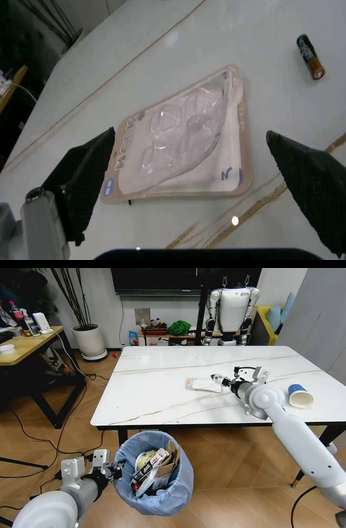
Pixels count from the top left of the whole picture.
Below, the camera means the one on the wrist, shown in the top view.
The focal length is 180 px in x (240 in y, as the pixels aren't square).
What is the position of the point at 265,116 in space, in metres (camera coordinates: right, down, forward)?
(0.087, -0.010, 0.161)

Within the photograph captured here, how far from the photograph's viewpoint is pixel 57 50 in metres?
2.381

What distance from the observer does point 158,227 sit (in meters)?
0.167

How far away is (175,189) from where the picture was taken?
17.5cm

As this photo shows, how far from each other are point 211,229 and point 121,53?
1.183 ft

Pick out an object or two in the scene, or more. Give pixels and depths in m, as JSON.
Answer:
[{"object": "flat blister pack", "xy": [180, 141], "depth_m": 0.198}]

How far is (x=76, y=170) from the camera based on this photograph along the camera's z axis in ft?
0.262

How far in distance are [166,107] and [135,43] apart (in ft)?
0.676

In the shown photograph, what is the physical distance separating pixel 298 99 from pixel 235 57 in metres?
0.084

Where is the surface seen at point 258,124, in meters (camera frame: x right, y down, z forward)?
(0.081, -0.004, 0.161)

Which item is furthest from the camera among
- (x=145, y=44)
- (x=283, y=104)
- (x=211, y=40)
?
(x=145, y=44)

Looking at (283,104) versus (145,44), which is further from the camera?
(145,44)

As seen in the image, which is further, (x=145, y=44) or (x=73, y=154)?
(x=145, y=44)

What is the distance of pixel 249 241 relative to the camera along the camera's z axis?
12.6 cm

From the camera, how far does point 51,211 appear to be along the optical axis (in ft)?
0.214

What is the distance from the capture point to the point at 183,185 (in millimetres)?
173

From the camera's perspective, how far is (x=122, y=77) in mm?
347

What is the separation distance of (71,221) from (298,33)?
0.759 feet
